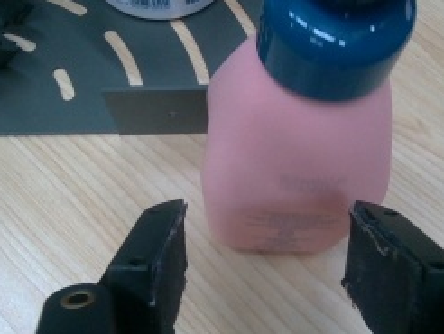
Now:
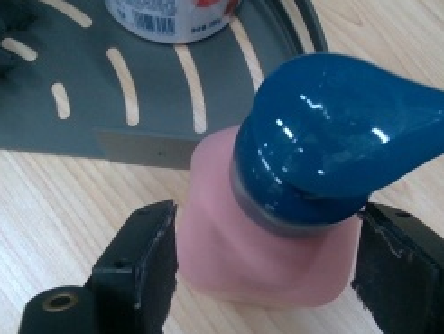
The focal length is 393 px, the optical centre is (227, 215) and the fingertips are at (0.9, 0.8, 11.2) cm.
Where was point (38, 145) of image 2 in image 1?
[45, 128]
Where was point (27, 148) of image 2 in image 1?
[35, 132]
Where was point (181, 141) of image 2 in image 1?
[191, 93]
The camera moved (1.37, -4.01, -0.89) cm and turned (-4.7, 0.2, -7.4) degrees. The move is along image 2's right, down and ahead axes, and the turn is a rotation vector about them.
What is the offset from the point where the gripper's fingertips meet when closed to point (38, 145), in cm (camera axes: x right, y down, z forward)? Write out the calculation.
In image 1: (45, 128)
Lens distortion: small
Without the rotation = (45, 128) rotated by (4.7, -0.2, 7.4) degrees = (54, 70)
Parallax in y = 70 - 145 = -75 px
Pixels from centre = 70 - 215 = -145 px
Depth = (focal length * move down - pixels from centre * move ahead) / parallax = (393 * (-4.01) - (-145) * (-0.89)) / (-75) = (-1575.93 - 129.05) / (-75) = -1704.98 / (-75) = 22.7 cm
Right of the camera = (x - centre x) * depth / focal length = (38 - 227) * 22.7 / 393 = -10.9 cm
Down from the camera = (y - centre y) * depth / focal length = (145 - 215) * 22.7 / 393 = -4.0 cm
From the fingertips = (right, down, depth) - fingertips = (-10.9, -4.0, 22.7) - (0.9, 0.8, 11.2) = (-11.8, -4.8, 11.5) cm
Between the fingers? no
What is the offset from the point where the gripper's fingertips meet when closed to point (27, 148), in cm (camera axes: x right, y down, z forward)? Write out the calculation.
In image 1: (35, 132)
Lens distortion: small
Without the rotation = (35, 132) rotated by (4.7, -0.2, 7.4) degrees = (43, 73)
Parallax in y = 73 - 148 = -75 px
Pixels from centre = 73 - 215 = -142 px
Depth = (focal length * move down - pixels from centre * move ahead) / parallax = (393 * (-4.01) - (-142) * (-0.89)) / (-75) = (-1575.93 - 126.38) / (-75) = -1702.31 / (-75) = 22.7 cm
Right of the camera = (x - centre x) * depth / focal length = (27 - 227) * 22.7 / 393 = -11.6 cm
Down from the camera = (y - centre y) * depth / focal length = (148 - 215) * 22.7 / 393 = -3.9 cm
From the fingertips = (right, down, depth) - fingertips = (-11.6, -3.9, 22.7) - (0.9, 0.8, 11.2) = (-12.5, -4.7, 11.5) cm
Between the fingers? no
